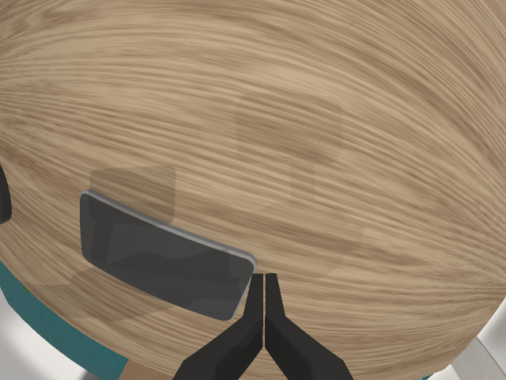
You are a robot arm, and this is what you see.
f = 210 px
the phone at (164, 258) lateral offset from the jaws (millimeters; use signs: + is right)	-74
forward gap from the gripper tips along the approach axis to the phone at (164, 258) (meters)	0.046
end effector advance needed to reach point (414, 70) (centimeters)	5.3
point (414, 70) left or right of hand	right
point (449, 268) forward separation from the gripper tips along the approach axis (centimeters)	5.9
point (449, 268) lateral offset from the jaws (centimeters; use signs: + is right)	+20.8
